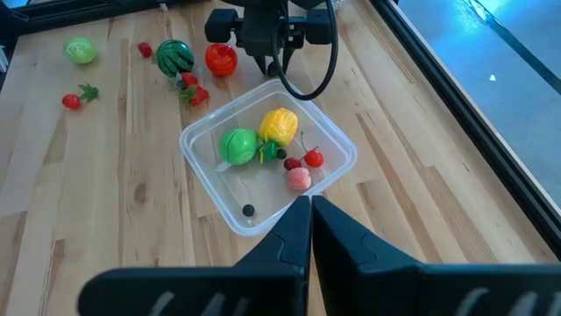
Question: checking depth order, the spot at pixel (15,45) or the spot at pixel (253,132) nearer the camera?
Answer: spot at pixel (253,132)

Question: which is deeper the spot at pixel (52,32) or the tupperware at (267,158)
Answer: spot at pixel (52,32)

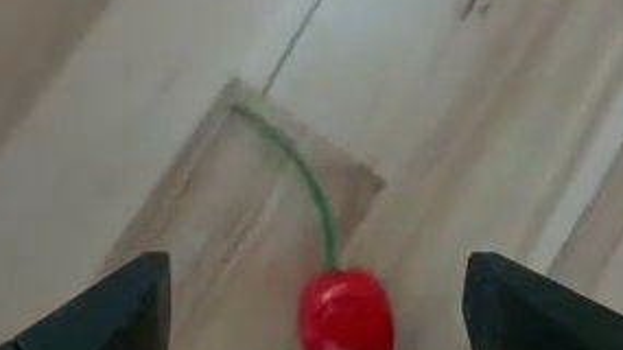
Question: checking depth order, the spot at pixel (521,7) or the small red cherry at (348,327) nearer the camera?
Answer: small red cherry at (348,327)

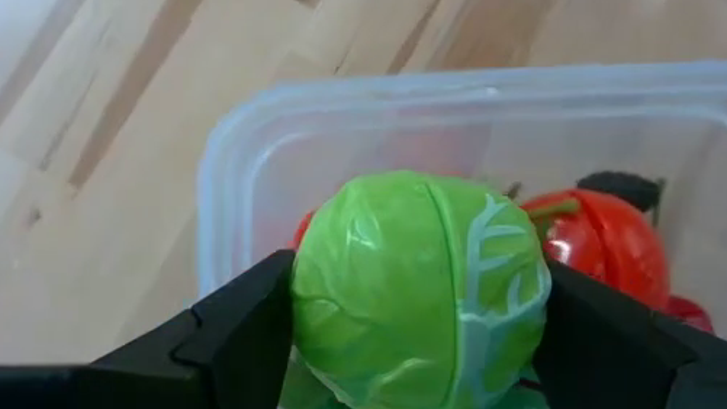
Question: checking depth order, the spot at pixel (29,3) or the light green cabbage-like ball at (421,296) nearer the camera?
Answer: light green cabbage-like ball at (421,296)

